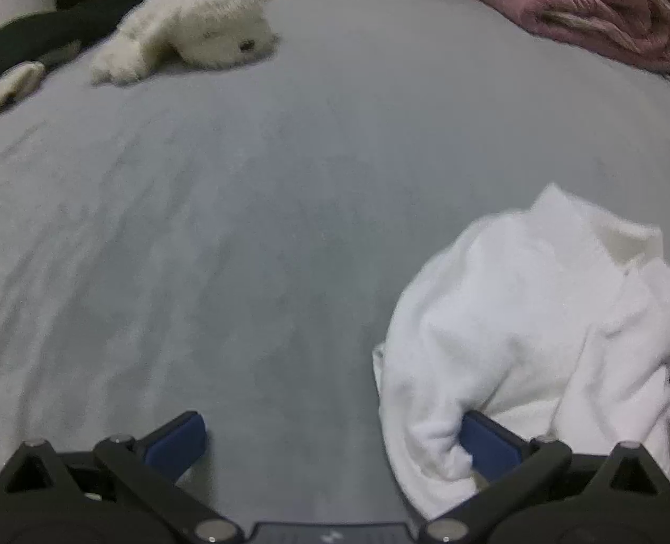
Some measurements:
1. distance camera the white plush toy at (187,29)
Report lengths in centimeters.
38.4
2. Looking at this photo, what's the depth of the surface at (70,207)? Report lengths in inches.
9.8
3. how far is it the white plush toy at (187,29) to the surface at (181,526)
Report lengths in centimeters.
49.3
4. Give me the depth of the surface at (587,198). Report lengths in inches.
10.2
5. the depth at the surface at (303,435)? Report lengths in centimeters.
14.7
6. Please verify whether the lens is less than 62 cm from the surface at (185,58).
Yes.
